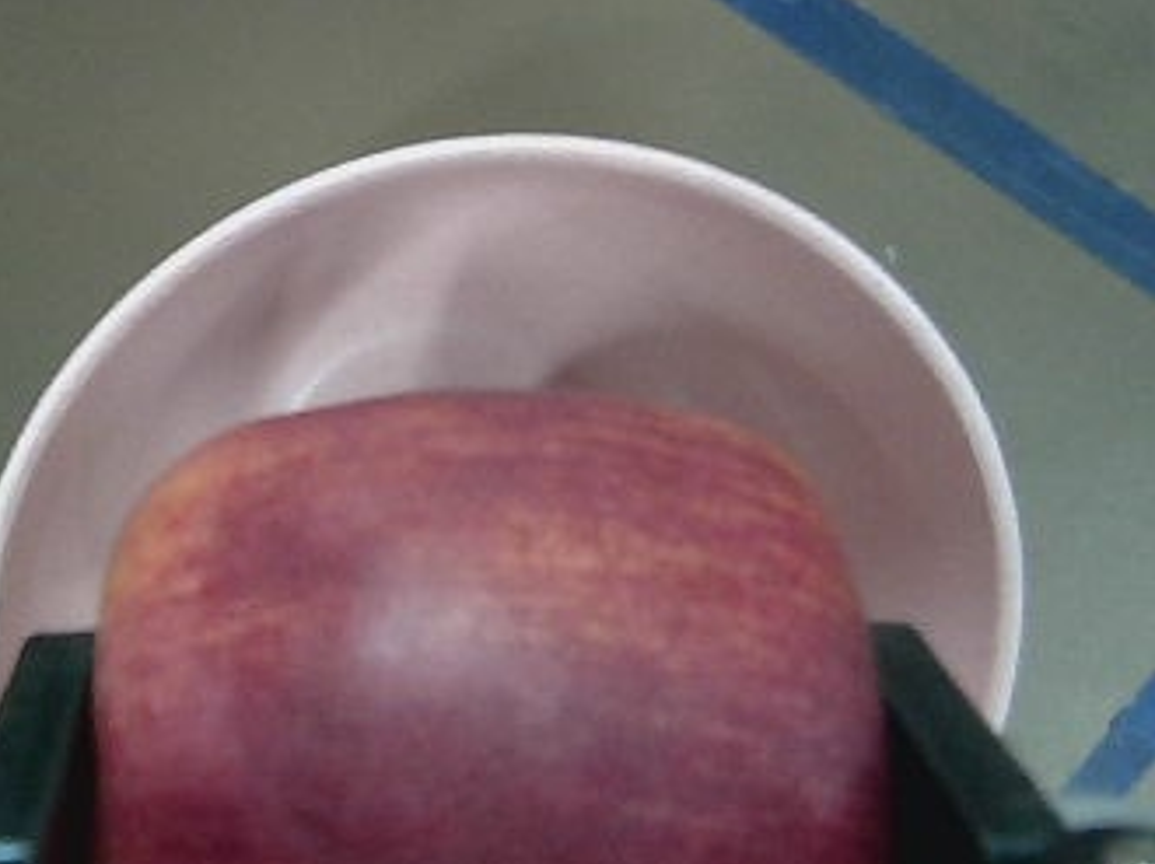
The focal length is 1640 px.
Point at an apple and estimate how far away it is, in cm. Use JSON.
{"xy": [495, 732], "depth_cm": 12.5}
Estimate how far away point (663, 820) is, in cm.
12.4
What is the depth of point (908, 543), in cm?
21.2
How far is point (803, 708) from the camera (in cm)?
12.9
